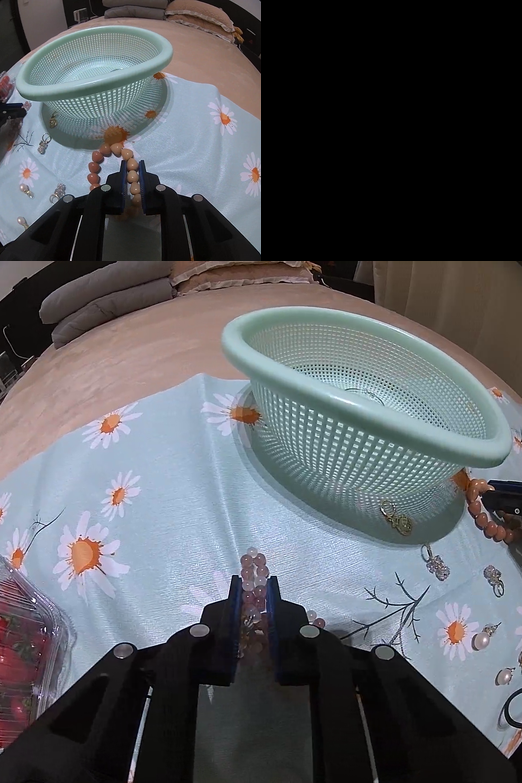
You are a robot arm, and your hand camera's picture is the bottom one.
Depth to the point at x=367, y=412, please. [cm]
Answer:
7.5 cm
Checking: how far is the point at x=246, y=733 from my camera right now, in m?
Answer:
0.086 m
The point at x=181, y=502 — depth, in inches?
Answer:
5.8 in
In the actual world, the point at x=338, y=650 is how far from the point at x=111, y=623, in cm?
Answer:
11.6 cm
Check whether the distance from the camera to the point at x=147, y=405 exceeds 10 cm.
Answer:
Yes
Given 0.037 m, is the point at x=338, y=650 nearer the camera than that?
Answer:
No
